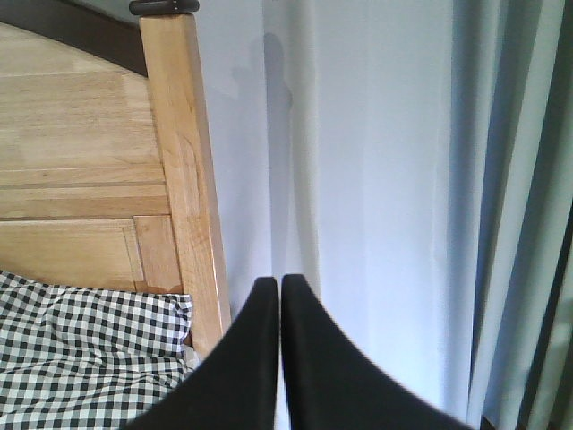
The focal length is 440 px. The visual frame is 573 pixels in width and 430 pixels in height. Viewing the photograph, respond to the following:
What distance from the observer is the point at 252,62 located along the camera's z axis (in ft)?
2.58

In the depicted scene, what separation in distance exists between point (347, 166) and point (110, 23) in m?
0.42

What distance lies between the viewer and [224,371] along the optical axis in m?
0.07

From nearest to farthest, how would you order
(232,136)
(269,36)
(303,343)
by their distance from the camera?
(303,343), (269,36), (232,136)

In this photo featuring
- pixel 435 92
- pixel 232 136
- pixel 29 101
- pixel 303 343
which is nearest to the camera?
pixel 303 343

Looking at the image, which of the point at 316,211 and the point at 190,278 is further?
the point at 316,211

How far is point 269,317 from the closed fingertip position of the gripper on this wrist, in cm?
3.4

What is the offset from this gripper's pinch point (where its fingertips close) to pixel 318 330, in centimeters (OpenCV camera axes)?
(0.8, -0.2, -2.8)

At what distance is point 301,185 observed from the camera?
86.2 cm

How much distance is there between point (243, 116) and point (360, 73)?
22.6cm

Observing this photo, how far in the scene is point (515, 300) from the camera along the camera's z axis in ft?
3.16

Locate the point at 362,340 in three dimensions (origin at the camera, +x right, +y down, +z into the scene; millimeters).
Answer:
(187, 322, 996)

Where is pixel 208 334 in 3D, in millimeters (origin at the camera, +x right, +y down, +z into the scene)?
(-115, 229, 738)

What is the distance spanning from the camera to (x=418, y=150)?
29.29 inches

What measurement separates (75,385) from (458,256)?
704 millimetres

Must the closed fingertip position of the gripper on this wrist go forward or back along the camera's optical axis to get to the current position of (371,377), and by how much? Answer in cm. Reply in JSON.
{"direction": "back", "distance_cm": 4.5}

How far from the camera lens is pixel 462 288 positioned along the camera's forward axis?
910 mm

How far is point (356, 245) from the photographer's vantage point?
0.91 meters

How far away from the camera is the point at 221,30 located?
2.514 feet

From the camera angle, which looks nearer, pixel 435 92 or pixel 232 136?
pixel 435 92

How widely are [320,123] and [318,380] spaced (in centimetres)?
76.1

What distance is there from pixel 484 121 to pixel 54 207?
0.74 m

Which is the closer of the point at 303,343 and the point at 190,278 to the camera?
the point at 303,343

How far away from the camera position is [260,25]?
2.522 ft

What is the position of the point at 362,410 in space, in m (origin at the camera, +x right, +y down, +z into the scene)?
(0.012, 0.030, 0.063)

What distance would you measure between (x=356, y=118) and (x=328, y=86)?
0.09 m

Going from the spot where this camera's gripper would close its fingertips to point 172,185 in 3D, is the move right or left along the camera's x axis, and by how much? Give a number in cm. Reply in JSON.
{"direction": "left", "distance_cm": 15.5}
